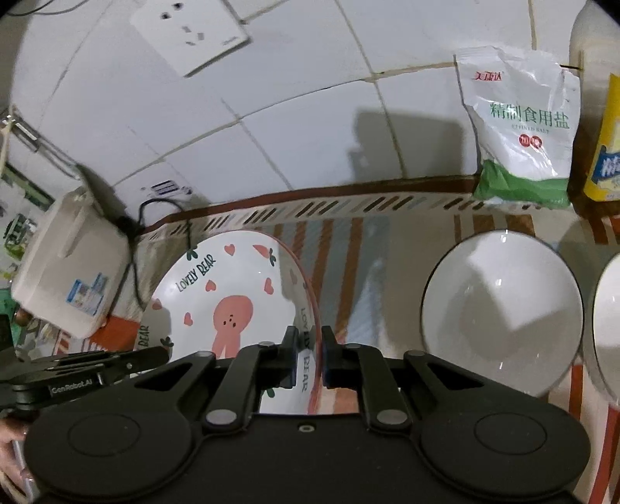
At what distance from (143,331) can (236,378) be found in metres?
0.219

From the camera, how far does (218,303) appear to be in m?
0.225

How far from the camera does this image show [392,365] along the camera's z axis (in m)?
0.088

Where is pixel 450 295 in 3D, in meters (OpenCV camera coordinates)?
(0.106, 0.019, 0.193)

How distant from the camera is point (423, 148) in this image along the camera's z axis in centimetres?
26.5

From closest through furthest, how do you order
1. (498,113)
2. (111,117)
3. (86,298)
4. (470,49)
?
(470,49)
(498,113)
(111,117)
(86,298)

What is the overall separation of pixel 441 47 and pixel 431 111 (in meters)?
0.069

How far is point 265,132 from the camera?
0.294 metres

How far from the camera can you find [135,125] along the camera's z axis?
301 mm

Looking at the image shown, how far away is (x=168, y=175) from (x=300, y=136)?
0.756ft

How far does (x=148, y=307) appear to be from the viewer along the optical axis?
0.247 metres

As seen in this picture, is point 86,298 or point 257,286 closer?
point 257,286

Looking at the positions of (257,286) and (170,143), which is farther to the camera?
(170,143)

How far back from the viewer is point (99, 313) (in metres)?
0.445

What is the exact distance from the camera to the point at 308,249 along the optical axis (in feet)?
1.048

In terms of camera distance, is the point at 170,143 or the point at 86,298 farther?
the point at 86,298

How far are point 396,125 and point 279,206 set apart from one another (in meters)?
0.185

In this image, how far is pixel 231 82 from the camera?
0.773 ft

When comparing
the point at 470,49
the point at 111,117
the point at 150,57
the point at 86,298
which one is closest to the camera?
the point at 470,49

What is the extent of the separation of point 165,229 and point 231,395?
0.503 meters

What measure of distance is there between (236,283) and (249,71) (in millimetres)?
196

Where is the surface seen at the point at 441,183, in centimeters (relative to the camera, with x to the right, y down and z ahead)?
(15.0, -9.5, 28.4)

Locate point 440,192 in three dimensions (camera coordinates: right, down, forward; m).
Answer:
(0.144, -0.082, 0.278)
